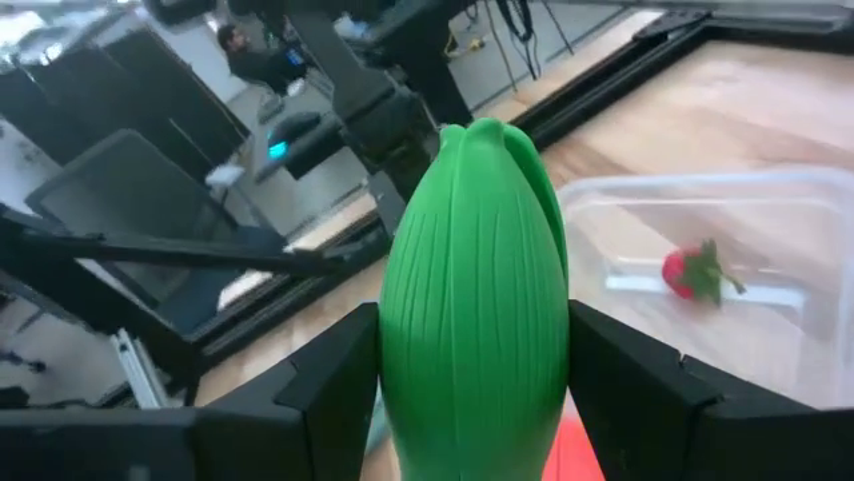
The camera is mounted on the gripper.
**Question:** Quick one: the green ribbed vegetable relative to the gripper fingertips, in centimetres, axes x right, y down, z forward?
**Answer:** [-0.2, -0.8, -2.6]

